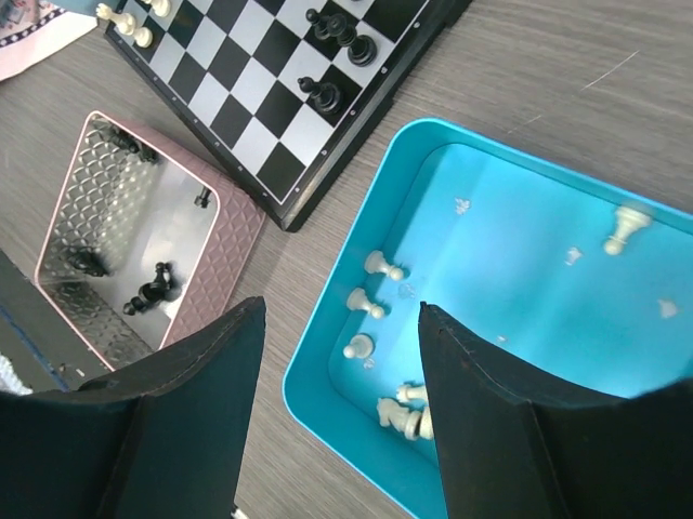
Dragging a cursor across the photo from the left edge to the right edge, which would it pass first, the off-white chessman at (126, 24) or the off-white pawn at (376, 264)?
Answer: The off-white chessman
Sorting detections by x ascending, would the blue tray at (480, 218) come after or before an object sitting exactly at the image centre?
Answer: After
